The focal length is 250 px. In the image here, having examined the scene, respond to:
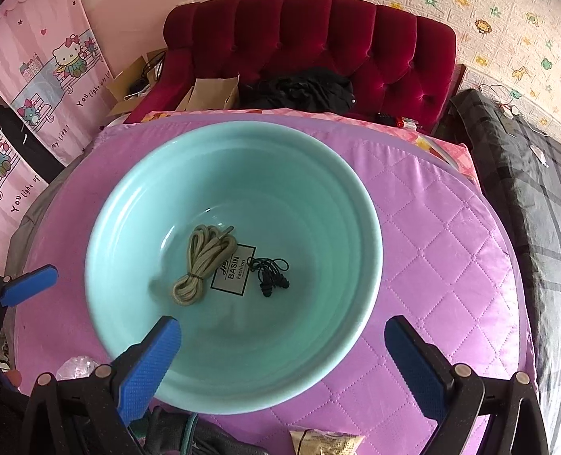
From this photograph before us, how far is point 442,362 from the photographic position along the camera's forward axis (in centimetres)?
6.3

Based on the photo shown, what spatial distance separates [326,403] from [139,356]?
0.685 feet

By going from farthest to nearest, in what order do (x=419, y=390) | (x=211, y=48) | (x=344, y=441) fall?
(x=211, y=48)
(x=344, y=441)
(x=419, y=390)

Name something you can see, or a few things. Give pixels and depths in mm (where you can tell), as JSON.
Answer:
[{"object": "plaid-covered bed", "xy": [547, 225]}, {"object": "coiled olive cord", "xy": [202, 263]}, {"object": "dark grey glove", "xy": [216, 446], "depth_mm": 162}, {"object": "light teal basin", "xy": [120, 192], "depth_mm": 224}]

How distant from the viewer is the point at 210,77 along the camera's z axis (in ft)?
3.035

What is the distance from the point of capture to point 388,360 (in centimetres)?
21.3

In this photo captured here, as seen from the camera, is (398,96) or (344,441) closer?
(344,441)

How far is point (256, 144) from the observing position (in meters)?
0.259

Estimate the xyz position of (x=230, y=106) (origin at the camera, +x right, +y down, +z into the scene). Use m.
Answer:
(-0.194, -0.476, 0.878)

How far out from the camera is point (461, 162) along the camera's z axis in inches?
14.22

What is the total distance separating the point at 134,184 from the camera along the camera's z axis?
0.234 meters

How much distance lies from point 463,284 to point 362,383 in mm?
171

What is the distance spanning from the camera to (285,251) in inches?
10.90

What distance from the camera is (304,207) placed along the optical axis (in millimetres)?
271

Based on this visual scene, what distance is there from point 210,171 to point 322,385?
26.6 cm

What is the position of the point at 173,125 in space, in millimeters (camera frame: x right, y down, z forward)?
(-196, -190, 399)

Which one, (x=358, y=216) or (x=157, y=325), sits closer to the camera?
(x=157, y=325)

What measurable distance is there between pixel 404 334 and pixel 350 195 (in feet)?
0.478
